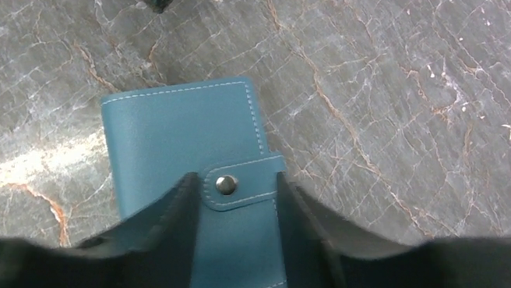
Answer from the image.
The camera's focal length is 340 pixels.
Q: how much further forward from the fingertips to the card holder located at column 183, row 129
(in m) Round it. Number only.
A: 0.02
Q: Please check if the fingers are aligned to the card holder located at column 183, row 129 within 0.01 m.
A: nope
